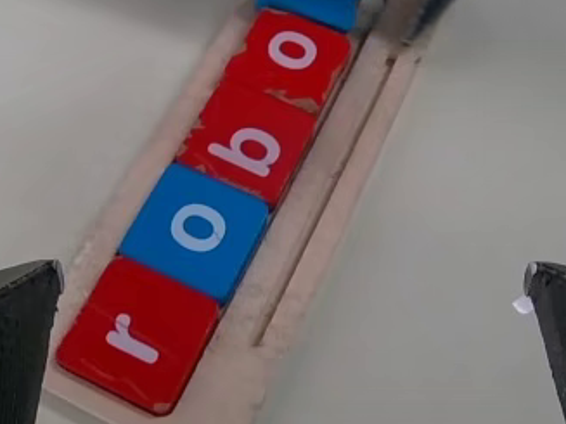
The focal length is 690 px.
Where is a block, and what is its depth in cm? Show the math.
Location: (196, 229)
Endpoints: (144, 204), (250, 256)
Size in pixels = √((250 - 144)² + (256 - 204)²) = 118 px
Actual size ≈ 3.1 cm
Depth = focal length · actual size / size in pixels = 690 · 3.1 / 118 = 18.1 cm
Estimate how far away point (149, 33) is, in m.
0.217
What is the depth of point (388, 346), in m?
0.178
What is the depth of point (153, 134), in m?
0.201
